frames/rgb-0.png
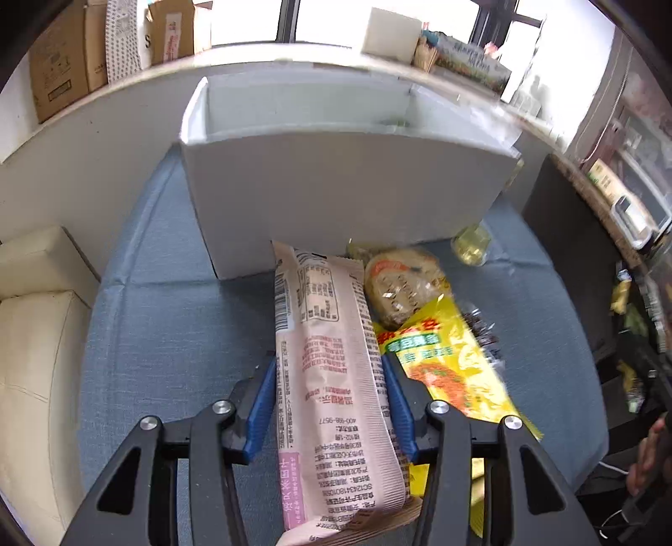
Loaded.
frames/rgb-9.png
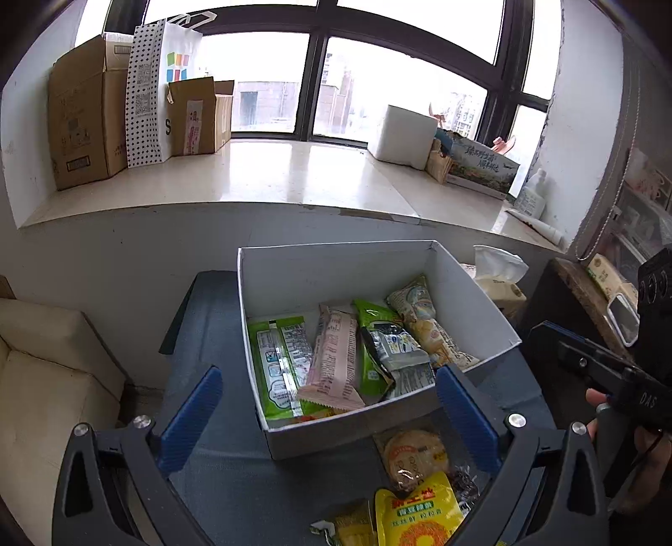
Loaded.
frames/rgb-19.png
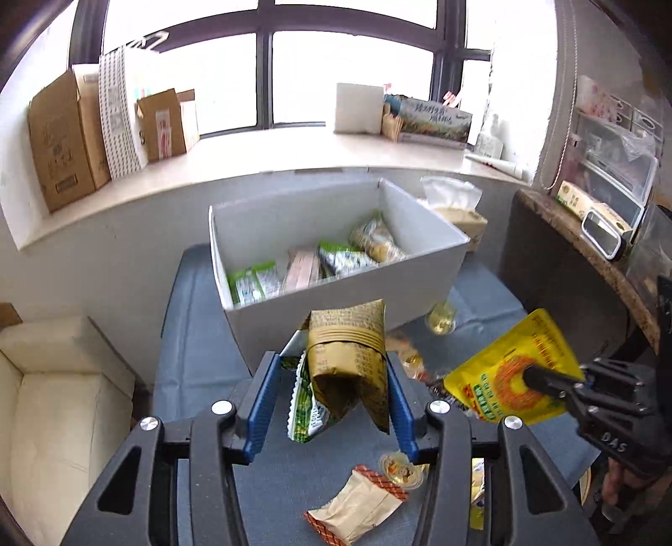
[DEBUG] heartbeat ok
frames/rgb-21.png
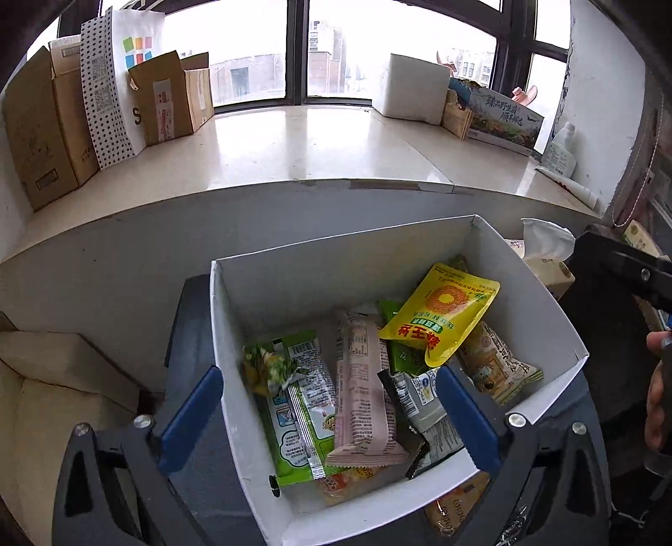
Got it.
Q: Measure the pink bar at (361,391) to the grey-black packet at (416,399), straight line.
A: 45 mm
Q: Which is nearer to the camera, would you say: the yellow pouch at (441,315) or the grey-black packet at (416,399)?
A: the grey-black packet
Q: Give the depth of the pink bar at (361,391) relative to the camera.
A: 198 mm
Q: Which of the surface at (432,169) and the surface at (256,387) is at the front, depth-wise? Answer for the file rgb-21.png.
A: the surface at (256,387)
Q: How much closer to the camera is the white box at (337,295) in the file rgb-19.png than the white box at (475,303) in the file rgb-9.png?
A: 73 mm
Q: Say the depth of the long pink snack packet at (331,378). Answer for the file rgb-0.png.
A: 91 mm
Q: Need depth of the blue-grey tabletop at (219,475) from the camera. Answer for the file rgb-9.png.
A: 196 mm
